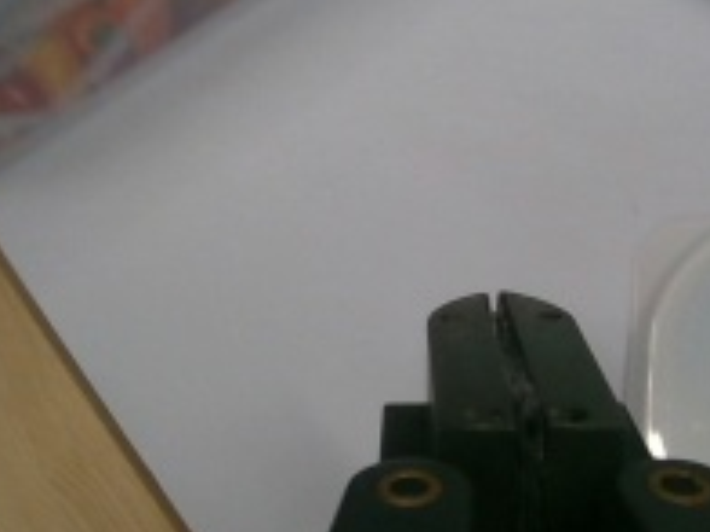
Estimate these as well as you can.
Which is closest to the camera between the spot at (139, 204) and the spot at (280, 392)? It's the spot at (280, 392).
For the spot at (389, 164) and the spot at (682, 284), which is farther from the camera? I think the spot at (389, 164).
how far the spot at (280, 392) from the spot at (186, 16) 0.128 metres or so.
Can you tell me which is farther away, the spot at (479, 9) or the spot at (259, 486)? It would be the spot at (479, 9).
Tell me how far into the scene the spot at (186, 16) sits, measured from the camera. It's roughly 0.252 metres from the lens.
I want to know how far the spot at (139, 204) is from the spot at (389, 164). That's roughly 0.072 metres.
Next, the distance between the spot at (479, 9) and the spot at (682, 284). Best guess: 0.114 metres.
